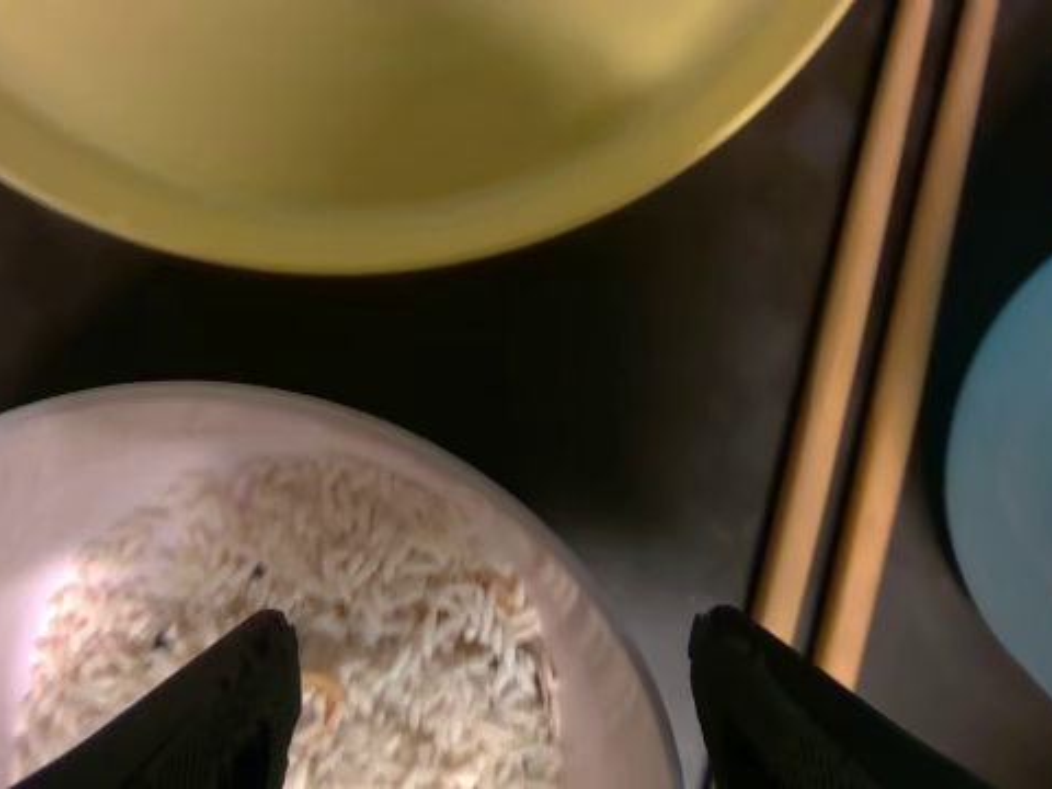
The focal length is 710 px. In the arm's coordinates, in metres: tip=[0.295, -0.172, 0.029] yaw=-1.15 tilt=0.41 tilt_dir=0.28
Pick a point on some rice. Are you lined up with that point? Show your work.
Rice: at (321, 538)
Spot straight below the gripper: (474, 577)
Gap right in the picture ≈ -0.028 m
Gap up in the picture ≈ 0.007 m
Picture right, in the arm's axes = (cos(yaw), sin(yaw)) = (cos(-1.15), sin(-1.15)) = (0.408, -0.913)
Picture up, in the arm's axes = (-sin(yaw), cos(yaw)) = (0.913, 0.408)
Move = gap right * picture right + gap up * picture up = -0.028 * (0.408, -0.913) + 0.007 * (0.913, 0.408) = (-0.005, 0.028) m
Goal = tip + move = (0.295, -0.172) + (-0.005, 0.028) = (0.290, -0.144) m
Length of the move = sqrt((-0.005)^2 + 0.028^2) = 0.028 m
Lined up (within 0.02 m)? 0.028 >= 0.02, so no
